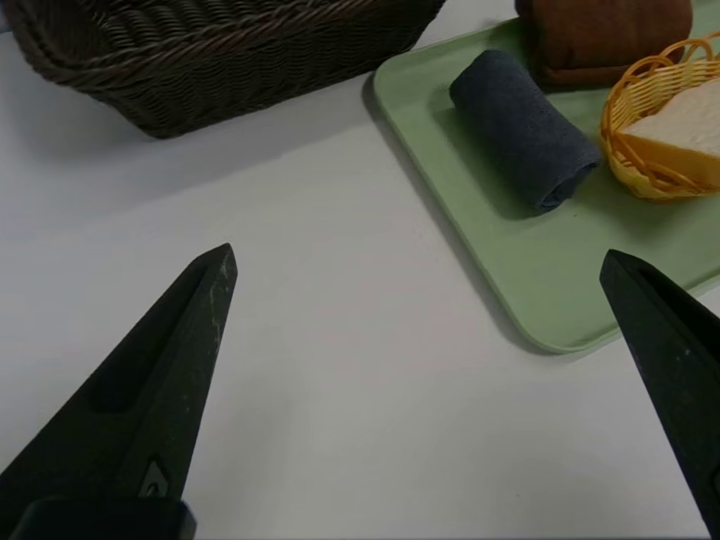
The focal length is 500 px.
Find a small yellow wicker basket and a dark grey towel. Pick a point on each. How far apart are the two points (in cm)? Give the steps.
Small yellow wicker basket: pixel (656, 77), depth ≈ 34.9 cm
Dark grey towel: pixel (544, 154), depth ≈ 31.9 cm
Gap across the image ≈ 11.1 cm
Depth gap = 34.9 - 31.9 = 3.0 cm
Straight-line distance = √(gap across the image² + depth gap²) = √(11.1² + 3.0²) = 11.5 cm
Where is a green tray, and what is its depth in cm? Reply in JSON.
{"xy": [701, 238], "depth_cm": 35.2}
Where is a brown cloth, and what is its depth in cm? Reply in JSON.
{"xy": [591, 35], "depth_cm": 36.4}
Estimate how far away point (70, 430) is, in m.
0.070
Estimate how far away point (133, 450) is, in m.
0.070
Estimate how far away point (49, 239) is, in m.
0.332
